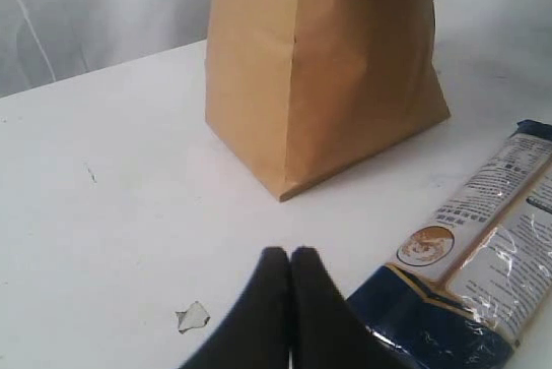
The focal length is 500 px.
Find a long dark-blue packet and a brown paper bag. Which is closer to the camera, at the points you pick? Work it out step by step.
Long dark-blue packet: at (507, 245), depth ≈ 32.0 cm
Brown paper bag: at (325, 51), depth ≈ 35.6 cm
Compare the depths: 32.0 < 35.6
Closer: long dark-blue packet
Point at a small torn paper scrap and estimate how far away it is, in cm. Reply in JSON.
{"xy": [194, 315], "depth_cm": 33.2}
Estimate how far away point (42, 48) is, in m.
0.745
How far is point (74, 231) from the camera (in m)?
0.417
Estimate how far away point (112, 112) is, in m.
0.592
